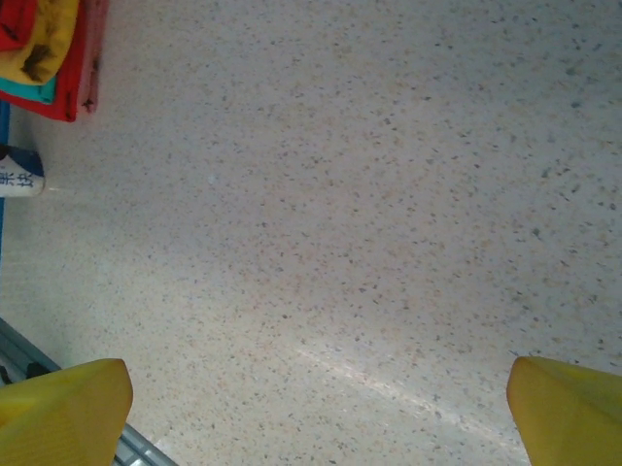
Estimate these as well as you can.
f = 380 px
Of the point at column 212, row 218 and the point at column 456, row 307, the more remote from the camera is the point at column 212, row 218.
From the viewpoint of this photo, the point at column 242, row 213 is 318 millimetres away.
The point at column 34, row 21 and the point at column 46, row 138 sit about 186 millimetres from each other.
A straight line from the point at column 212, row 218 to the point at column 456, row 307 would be 215 millimetres long.
